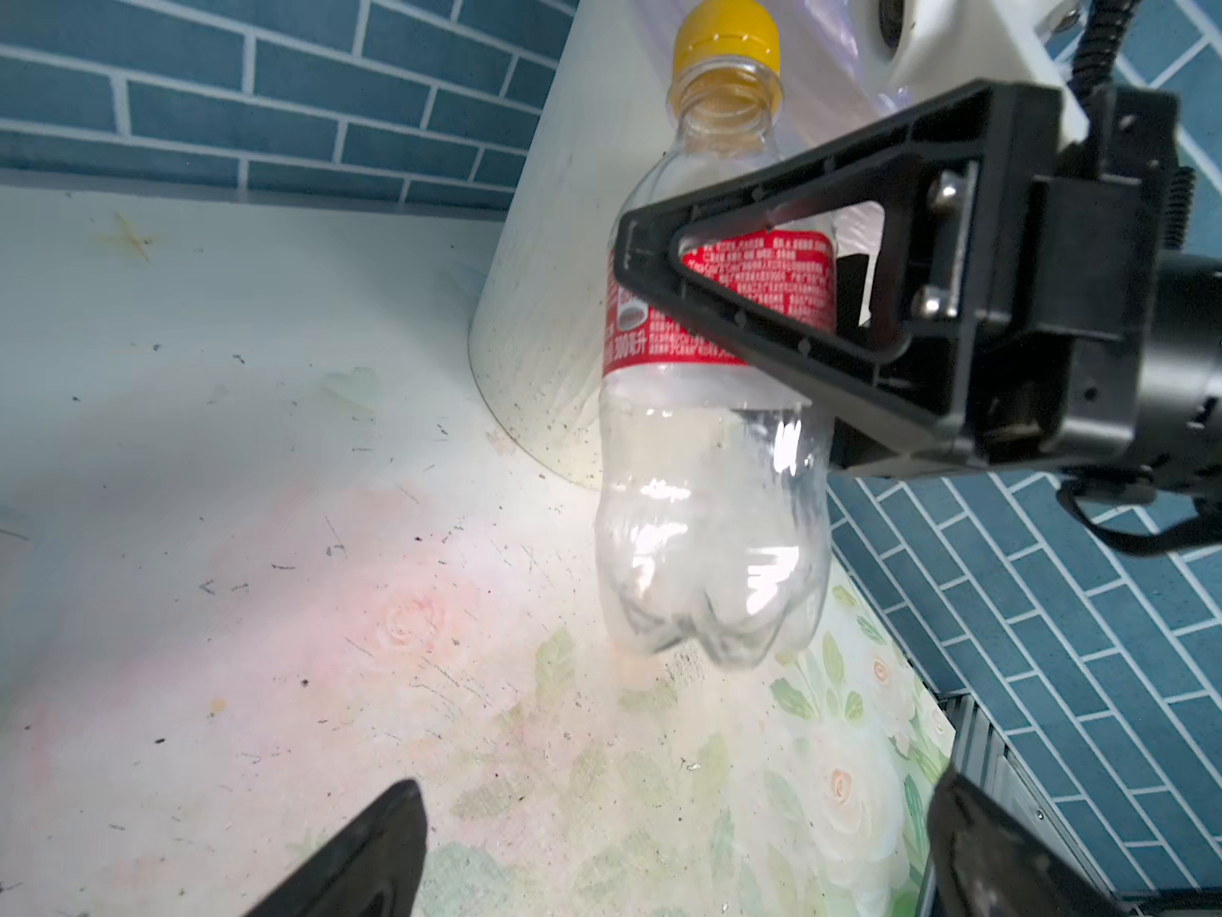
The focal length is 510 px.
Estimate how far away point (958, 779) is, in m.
0.089
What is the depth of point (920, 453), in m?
0.119
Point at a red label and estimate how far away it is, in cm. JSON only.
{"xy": [773, 265], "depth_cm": 12.6}
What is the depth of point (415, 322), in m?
0.404
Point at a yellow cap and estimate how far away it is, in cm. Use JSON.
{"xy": [742, 36], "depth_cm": 14.6}
